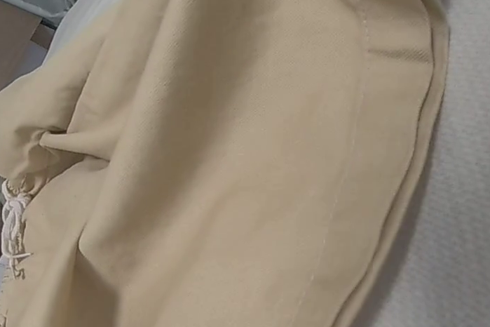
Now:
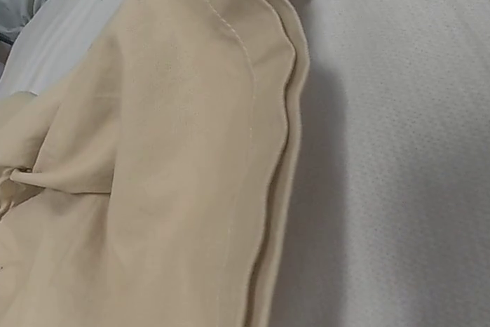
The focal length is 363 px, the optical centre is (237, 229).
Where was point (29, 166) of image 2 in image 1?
[62, 126]
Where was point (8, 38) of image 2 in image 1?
[51, 22]
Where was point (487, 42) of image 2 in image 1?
out of view
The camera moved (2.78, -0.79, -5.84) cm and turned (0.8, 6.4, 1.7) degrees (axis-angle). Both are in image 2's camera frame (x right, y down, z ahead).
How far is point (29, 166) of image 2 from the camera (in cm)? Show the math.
Same point in image 1: (62, 126)
Lens distortion: too large to triangulate
Depth by eye ≈ 23.6 cm
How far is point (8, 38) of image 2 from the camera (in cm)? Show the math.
Same point in image 1: (51, 22)
Lens distortion: too large to triangulate
Depth by eye ≈ 113.9 cm
